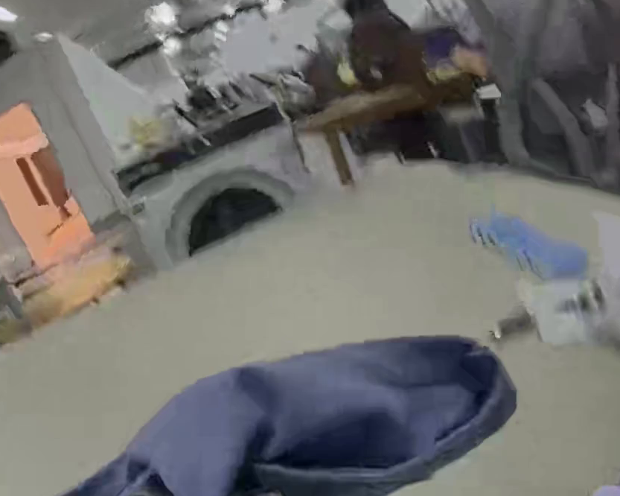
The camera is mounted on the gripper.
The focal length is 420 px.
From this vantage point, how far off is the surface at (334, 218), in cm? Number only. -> 93.2
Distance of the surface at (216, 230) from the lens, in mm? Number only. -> 1393
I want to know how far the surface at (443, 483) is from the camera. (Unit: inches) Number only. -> 11.1
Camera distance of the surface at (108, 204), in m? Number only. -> 5.652
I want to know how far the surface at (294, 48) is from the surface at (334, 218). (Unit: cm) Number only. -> 741.1
